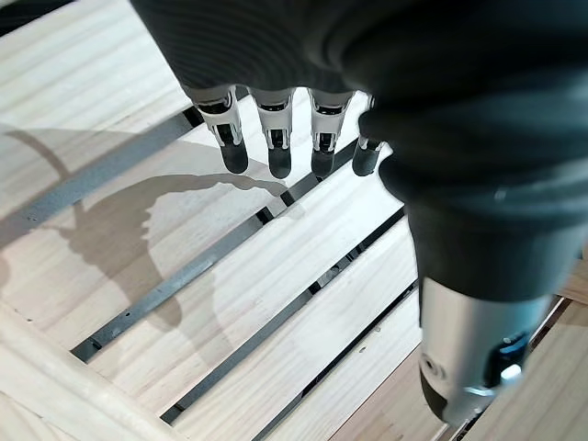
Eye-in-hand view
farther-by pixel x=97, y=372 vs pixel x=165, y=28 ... 10.2 centimetres.
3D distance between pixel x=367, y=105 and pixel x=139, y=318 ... 20.8 centimetres.
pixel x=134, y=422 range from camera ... 17.0 centimetres.
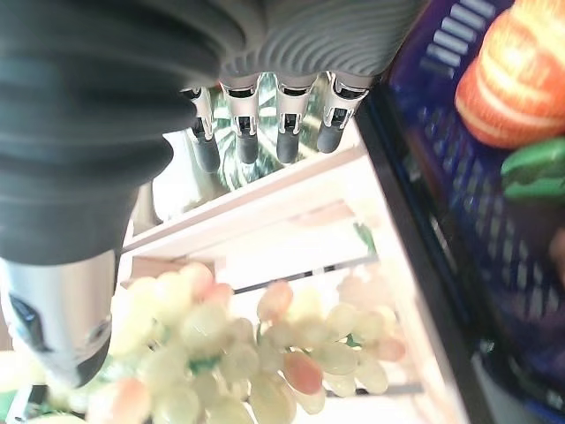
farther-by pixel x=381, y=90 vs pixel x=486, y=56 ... 6.3 centimetres.
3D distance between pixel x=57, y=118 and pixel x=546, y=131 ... 39.0 centimetres.
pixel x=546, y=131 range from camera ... 27.4 centimetres.
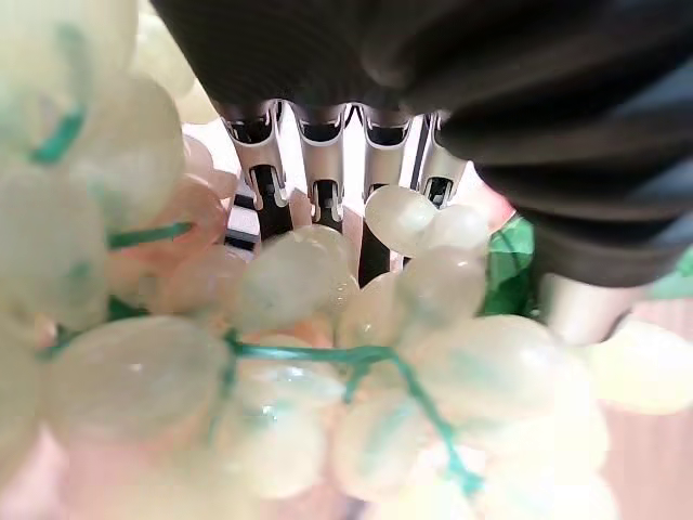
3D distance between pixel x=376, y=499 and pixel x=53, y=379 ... 7.3 centimetres.
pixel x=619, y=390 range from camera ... 9.1 centimetres.
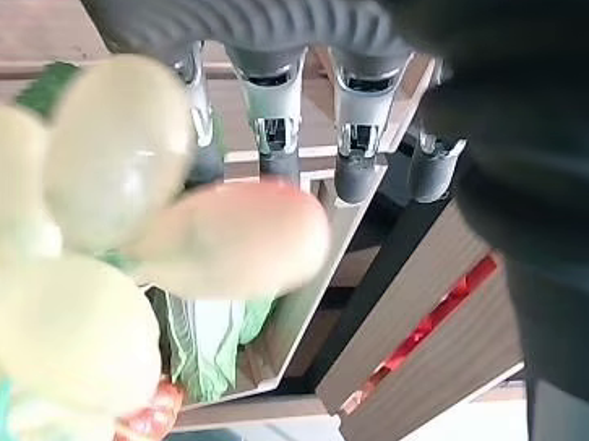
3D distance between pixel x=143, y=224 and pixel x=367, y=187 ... 9.2 centimetres.
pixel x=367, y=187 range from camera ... 17.7 centimetres.
